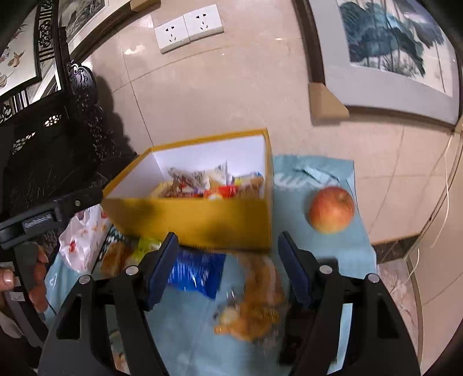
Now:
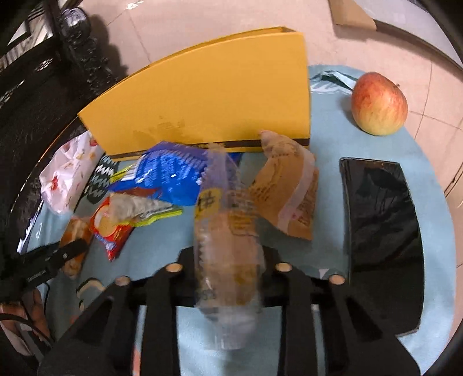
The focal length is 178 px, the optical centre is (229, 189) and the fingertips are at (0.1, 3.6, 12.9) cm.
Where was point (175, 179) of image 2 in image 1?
[186, 279]
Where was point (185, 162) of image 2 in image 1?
[192, 270]
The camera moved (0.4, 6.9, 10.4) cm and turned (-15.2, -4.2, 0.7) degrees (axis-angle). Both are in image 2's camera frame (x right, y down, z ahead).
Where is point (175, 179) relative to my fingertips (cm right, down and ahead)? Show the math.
Same point in image 1: (186, 279)
Lens distortion: too large to triangulate
Estimated depth ≈ 14.0 cm
Right of the camera ≈ -4.4 cm
Down from the camera ≈ -0.8 cm
Offset = (right, down, depth) - fingertips = (-4.4, -0.8, 14.0) - (0.1, 3.6, 12.9) = (-4.5, -4.4, 1.1) cm
Is that point where the fingertips would close? no
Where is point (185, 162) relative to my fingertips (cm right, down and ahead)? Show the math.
Same point in image 1: (192, 270)
Lens distortion: too large to triangulate
Estimated depth ≈ 13.9 cm
Right of the camera ≈ -3.6 cm
Down from the camera ≈ -2.1 cm
Offset = (right, down, depth) - fingertips = (-3.6, -2.1, 13.9) - (0.1, 3.6, 12.9) = (-3.7, -5.7, 1.0) cm
Is that point where the fingertips would close? no
